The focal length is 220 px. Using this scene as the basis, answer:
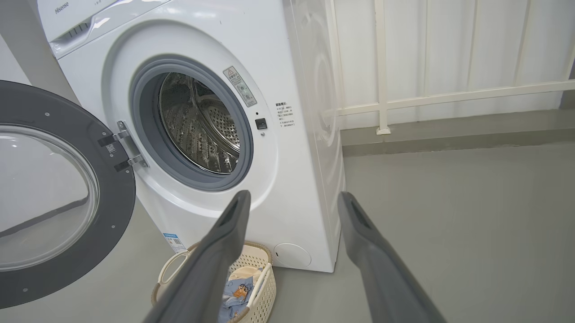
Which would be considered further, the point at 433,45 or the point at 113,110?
the point at 433,45

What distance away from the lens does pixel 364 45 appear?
3.552 feet

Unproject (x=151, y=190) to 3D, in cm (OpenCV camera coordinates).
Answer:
(-40.4, 8.9, 66.3)

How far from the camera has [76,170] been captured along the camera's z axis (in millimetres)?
487

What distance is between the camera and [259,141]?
1.569 ft

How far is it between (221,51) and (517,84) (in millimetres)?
1280

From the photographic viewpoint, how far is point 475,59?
3.166 feet

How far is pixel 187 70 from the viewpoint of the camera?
43.6cm

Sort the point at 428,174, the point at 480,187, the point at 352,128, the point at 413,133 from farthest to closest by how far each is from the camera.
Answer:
the point at 352,128 → the point at 413,133 → the point at 428,174 → the point at 480,187

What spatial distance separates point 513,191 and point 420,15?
810 mm

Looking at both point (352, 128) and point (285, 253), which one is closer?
point (285, 253)

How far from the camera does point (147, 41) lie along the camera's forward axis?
17.10 inches

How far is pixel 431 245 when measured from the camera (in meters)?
0.623

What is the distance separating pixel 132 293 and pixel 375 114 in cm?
131.3

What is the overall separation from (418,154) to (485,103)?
445 mm

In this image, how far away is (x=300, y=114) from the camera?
40.5 centimetres

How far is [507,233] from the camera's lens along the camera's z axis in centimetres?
59.3

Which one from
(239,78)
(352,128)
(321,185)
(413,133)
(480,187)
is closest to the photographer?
(239,78)

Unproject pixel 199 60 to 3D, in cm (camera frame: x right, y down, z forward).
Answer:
(-16.6, -19.4, 42.4)

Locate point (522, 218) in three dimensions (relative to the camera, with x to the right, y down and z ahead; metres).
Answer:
(0.694, 0.168, 0.620)

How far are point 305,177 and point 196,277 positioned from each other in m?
0.410

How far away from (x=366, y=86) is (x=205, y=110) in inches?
32.80

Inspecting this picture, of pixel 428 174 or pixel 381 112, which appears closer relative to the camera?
pixel 428 174
